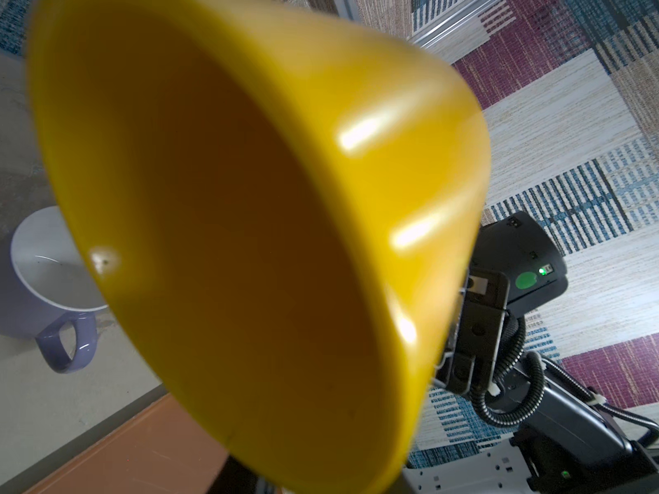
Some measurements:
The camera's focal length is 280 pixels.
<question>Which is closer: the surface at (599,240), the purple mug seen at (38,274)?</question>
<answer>purple mug seen at (38,274)</answer>
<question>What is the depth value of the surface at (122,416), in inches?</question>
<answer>11.0</answer>
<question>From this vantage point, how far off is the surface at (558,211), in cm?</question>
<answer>63.4</answer>
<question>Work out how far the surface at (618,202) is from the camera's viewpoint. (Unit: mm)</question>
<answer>602</answer>
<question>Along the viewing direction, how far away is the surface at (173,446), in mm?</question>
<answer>310</answer>
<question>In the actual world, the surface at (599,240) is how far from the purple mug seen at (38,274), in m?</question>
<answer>0.937</answer>
